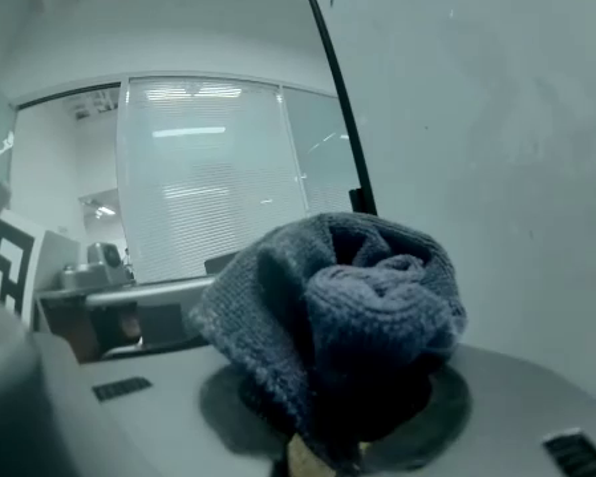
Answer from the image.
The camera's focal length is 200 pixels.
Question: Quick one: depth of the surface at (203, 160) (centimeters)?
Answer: Roughly 138.6 cm.

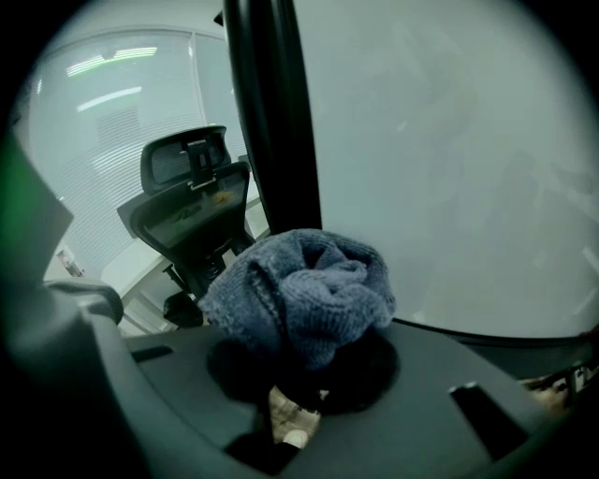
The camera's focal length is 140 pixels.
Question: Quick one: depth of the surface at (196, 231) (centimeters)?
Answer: Roughly 51.9 cm.

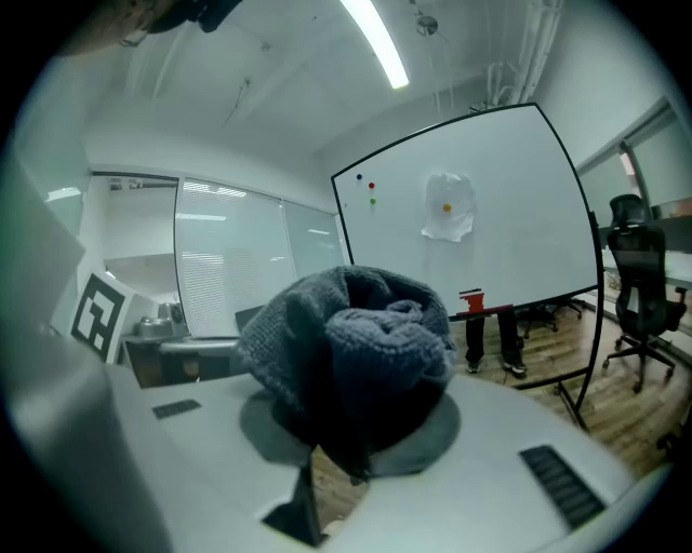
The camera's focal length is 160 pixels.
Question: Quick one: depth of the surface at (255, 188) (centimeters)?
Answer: Roughly 174.4 cm.

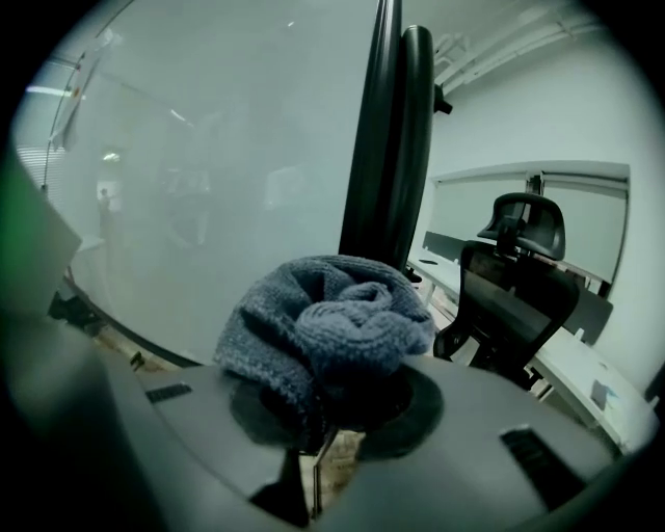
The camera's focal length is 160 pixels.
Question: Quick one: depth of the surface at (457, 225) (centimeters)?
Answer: Roughly 157.6 cm.

